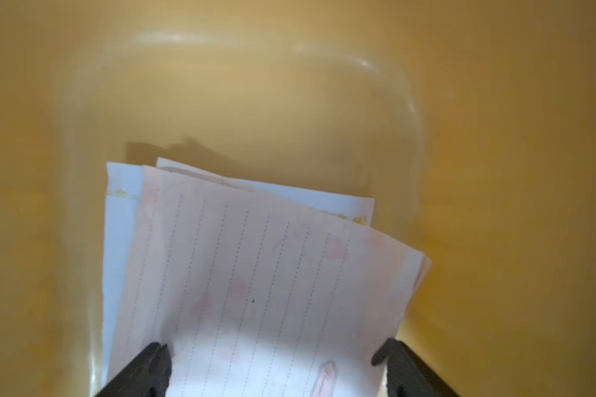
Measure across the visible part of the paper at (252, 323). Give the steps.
True size: about 10.2 cm
Endpoints: (121, 294), (374, 350)
Apparent size = sqrt((374 - 121)^2 + (350 - 294)^2) = 259 px
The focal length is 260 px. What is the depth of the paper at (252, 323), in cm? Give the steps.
Distance from the camera = focal length * true size / apparent size = 260 * 10.2 / 259 = 10.2 cm
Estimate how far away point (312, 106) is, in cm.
10.1
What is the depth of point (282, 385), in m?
0.108
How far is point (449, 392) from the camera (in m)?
0.071
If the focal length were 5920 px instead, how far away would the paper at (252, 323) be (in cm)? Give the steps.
Distance from the camera = focal length * true size / apparent size = 5920 * 10.2 / 259 = 233.1 cm
